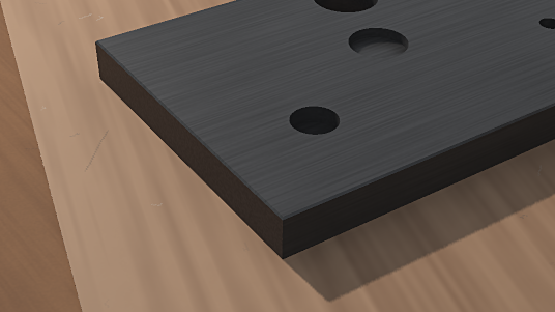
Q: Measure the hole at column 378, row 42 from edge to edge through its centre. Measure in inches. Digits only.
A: 0.7
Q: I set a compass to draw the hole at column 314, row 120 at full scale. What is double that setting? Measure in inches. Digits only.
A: 0.5
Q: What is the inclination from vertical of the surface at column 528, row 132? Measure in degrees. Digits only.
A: 0
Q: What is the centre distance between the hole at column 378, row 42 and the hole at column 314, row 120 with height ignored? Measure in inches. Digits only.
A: 1.7
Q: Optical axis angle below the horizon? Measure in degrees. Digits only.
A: 36
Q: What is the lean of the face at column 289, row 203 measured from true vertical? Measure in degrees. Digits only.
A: 90
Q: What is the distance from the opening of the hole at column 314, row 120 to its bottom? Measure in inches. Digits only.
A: 0.2
